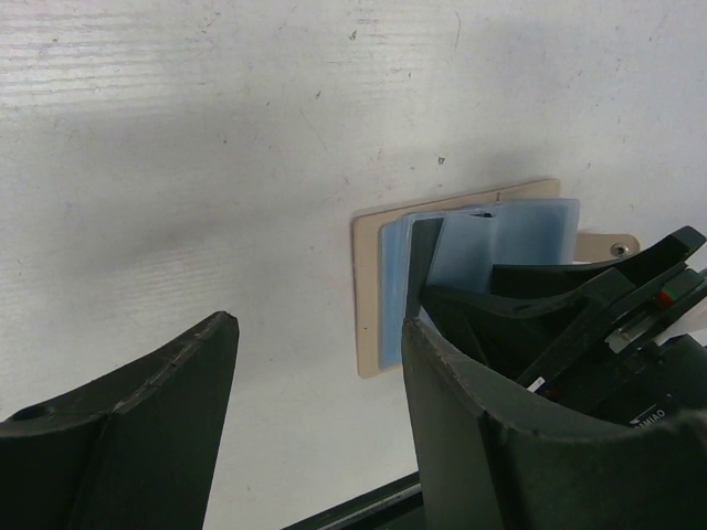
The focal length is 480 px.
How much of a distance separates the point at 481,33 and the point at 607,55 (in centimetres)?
11.0

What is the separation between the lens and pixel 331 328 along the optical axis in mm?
279

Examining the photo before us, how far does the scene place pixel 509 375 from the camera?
0.776 feet

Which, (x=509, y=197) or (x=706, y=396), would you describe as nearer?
(x=706, y=396)

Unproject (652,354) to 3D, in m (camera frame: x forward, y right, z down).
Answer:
(0.183, 0.112, 0.034)

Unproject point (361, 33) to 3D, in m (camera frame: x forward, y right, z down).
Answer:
(0.238, 0.004, -0.115)

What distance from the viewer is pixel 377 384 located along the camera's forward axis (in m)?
0.308

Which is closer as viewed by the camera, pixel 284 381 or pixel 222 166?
pixel 222 166

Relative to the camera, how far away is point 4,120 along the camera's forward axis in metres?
0.178

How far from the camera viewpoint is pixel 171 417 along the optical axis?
0.091 metres

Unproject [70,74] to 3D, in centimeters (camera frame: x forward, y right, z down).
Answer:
(18.5, -11.3, -7.6)

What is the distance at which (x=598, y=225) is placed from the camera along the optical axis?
37.0 cm

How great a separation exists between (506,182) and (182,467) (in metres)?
0.271

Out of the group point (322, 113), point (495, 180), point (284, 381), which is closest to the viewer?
point (322, 113)

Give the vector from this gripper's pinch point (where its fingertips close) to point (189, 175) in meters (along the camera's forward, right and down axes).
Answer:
(0.068, -0.064, -0.060)

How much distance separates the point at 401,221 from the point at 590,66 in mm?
170

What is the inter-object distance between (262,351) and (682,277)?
0.649 feet

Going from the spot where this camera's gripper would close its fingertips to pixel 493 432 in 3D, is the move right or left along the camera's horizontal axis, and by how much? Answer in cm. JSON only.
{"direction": "right", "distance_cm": 3.0}

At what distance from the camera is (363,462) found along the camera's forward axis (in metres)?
0.322

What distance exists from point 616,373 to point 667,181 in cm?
28.2

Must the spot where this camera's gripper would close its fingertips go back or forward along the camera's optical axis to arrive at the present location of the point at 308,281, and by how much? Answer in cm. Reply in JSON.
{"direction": "forward", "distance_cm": 11.4}

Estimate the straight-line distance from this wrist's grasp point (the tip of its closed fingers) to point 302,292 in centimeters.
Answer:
11.5

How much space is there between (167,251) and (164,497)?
153 mm

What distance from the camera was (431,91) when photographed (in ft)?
0.875

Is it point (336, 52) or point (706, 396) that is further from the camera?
point (336, 52)

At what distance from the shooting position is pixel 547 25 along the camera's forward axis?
11.57 inches

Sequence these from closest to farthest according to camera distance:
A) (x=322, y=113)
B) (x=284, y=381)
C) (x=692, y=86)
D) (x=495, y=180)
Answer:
(x=322, y=113) → (x=284, y=381) → (x=495, y=180) → (x=692, y=86)
